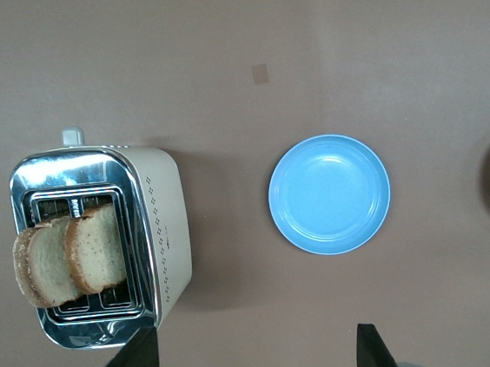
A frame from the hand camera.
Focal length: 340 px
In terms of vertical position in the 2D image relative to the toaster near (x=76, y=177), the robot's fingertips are further down.
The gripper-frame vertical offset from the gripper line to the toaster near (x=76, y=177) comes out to 2.9 inches up.
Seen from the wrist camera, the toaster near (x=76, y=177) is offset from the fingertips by 8.8 inches to the left.
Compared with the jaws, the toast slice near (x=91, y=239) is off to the left.
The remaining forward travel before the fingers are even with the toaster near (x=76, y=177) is 8.8 inches.
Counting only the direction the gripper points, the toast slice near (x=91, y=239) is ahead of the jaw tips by 8.5 inches.
